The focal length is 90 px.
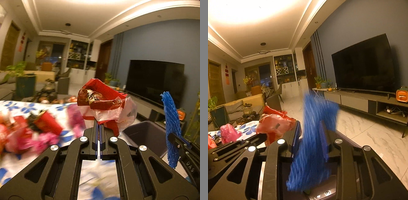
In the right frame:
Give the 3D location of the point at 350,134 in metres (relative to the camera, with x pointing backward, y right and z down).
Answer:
(-1.064, 0.541, 0.444)

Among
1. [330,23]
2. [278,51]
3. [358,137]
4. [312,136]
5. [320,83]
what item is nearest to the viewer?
[312,136]

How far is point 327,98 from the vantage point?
2.214m

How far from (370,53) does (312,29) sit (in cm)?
236.1

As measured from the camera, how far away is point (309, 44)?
3424 mm

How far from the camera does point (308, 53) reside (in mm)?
3773

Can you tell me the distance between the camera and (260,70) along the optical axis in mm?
4451

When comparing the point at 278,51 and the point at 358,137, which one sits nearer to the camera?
the point at 358,137

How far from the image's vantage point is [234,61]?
10.732ft

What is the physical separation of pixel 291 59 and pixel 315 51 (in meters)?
2.127

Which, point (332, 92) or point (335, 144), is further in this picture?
point (332, 92)

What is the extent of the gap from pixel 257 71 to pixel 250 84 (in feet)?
4.648

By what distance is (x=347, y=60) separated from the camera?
159.4 cm

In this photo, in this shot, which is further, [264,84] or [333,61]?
[264,84]

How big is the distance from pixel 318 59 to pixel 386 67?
2.393 metres

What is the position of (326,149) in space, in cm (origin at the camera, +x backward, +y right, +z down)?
(-7.3, 1.6, 4.2)

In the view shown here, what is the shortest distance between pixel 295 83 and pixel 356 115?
391.9cm

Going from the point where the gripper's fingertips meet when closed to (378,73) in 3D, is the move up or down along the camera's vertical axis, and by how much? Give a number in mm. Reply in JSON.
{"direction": "up", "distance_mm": 416}

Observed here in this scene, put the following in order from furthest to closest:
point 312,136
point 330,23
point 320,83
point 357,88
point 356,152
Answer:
point 320,83, point 330,23, point 357,88, point 312,136, point 356,152

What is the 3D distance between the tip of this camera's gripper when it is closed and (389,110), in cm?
126.9

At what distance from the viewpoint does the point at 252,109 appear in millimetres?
1094

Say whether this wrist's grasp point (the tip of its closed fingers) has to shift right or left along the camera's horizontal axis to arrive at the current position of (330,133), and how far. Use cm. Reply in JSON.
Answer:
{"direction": "right", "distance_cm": 2.1}

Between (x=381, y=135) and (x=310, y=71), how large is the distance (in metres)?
3.709

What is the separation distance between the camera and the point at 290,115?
232.3 cm

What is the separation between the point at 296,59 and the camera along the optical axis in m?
4.283

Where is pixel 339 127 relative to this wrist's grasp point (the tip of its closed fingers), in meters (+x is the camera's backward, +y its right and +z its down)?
(-1.199, 0.467, 0.370)

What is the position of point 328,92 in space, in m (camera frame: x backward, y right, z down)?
(-2.217, 0.482, -0.192)
